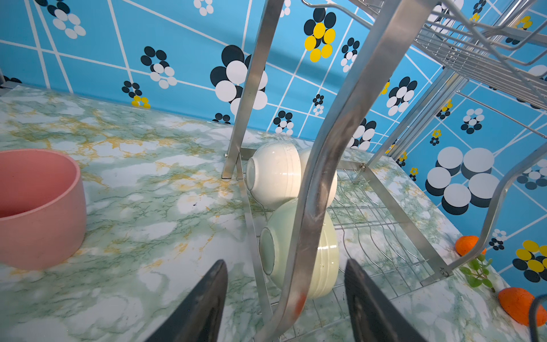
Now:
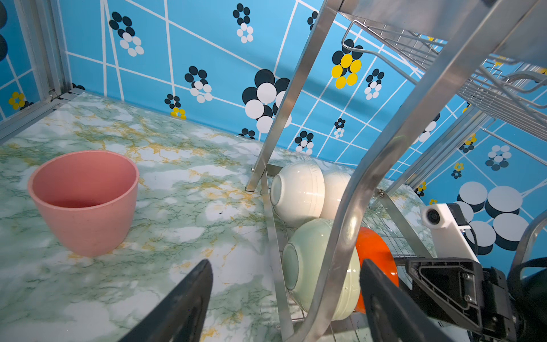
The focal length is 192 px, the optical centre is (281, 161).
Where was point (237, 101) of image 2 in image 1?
[206, 84]
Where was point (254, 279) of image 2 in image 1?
[235, 267]
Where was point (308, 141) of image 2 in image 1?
[288, 121]
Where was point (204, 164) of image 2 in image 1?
[174, 155]
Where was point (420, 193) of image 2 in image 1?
[401, 163]
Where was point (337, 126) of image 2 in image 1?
[315, 102]
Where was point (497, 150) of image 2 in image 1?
[471, 113]
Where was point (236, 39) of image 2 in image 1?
[194, 11]
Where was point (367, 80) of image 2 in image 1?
[342, 51]
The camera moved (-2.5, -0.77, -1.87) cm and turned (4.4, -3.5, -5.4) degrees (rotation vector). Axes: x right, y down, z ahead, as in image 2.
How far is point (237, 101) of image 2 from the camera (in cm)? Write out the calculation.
Match in image 1: (206, 84)
Lens distortion: small
Without the rotation = (206, 84) rotated by (-4.4, 3.5, 5.4) degrees = (228, 96)
Shift in x = 228 − 237 = -9 px, too small to triangulate
Depth by eye ≈ 55.1 cm
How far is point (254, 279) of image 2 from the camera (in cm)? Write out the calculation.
Match in image 1: (235, 267)
Lens distortion: small, but non-square pixels can throw off triangulation
Depth by eye ≈ 30.0 cm
